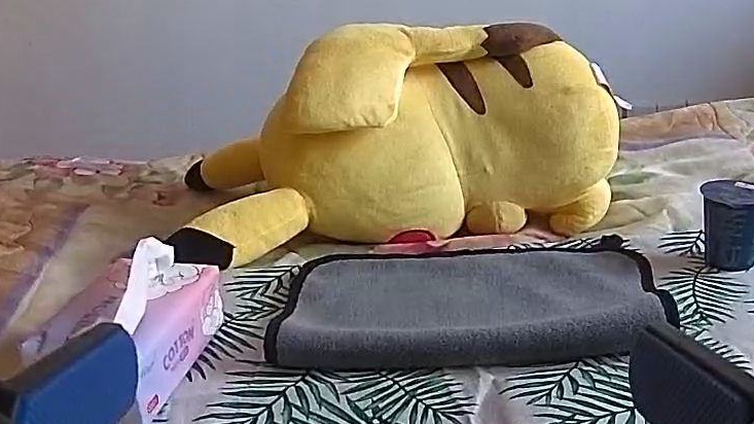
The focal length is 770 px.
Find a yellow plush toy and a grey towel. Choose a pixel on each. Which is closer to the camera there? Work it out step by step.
Yellow plush toy: at (395, 130), depth ≈ 78.1 cm
Grey towel: at (487, 306), depth ≈ 59.6 cm
Compare the depths: 59.6 < 78.1
Answer: grey towel
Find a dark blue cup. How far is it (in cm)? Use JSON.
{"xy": [732, 204], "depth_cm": 61.6}
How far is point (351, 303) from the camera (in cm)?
60.8
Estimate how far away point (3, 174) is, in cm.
97.3
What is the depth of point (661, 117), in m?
1.100
